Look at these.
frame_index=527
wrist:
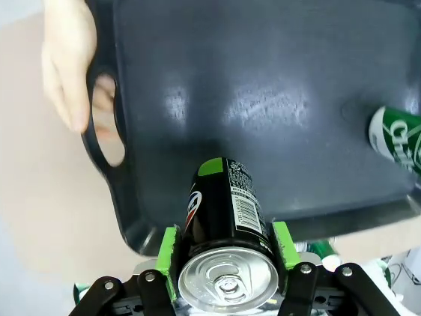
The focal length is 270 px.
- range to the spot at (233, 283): 11.9 centimetres
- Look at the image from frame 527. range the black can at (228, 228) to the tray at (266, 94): 16.9 centimetres
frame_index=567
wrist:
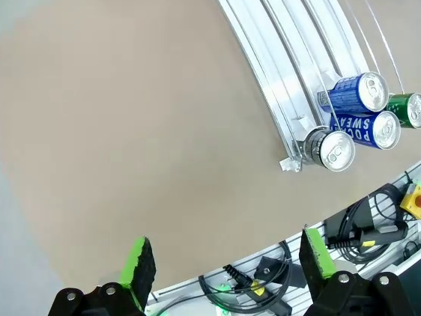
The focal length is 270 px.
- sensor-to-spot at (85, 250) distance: 45.5 centimetres
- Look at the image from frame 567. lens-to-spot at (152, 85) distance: 42.1 centimetres
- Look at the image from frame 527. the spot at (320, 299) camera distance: 9.6 centimetres
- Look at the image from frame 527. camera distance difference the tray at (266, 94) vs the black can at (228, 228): 13.0 centimetres
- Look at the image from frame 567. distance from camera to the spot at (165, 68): 41.8 centimetres
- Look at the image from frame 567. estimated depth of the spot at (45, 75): 40.7 centimetres
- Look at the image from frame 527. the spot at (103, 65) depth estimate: 23.1 centimetres
